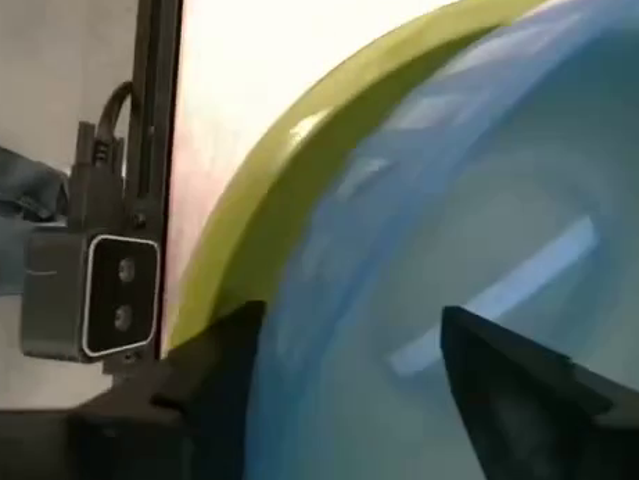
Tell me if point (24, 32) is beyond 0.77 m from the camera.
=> yes
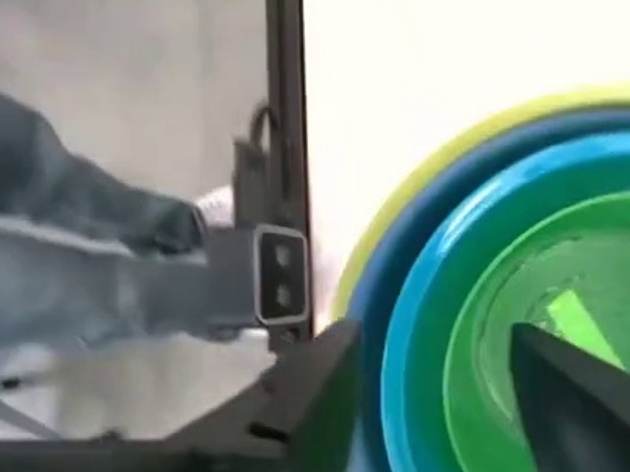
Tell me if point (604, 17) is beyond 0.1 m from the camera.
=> yes
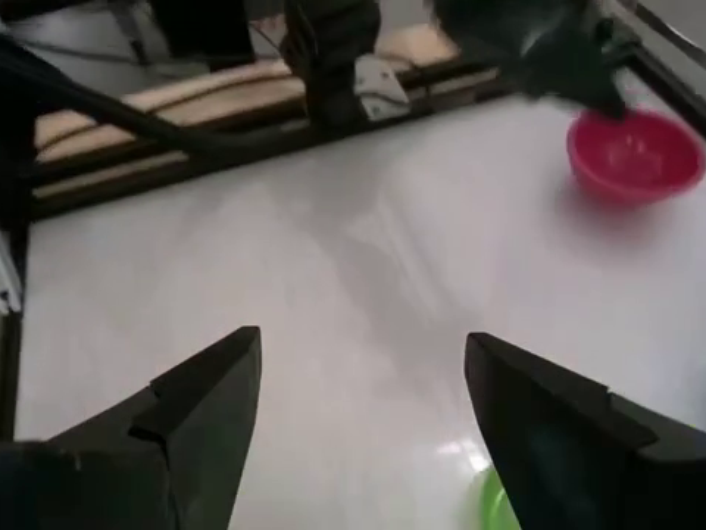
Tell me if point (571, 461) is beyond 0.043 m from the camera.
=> yes
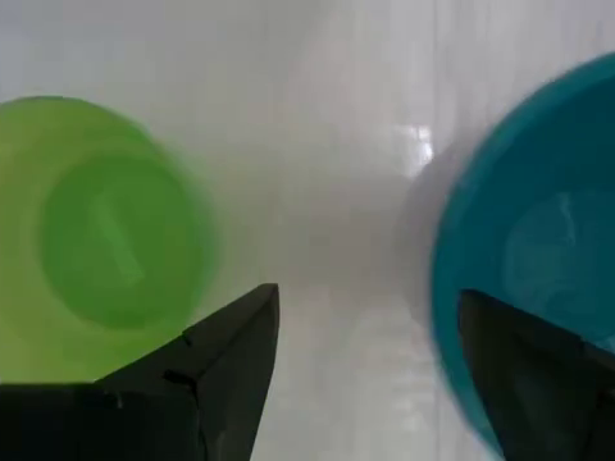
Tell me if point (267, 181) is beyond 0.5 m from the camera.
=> no
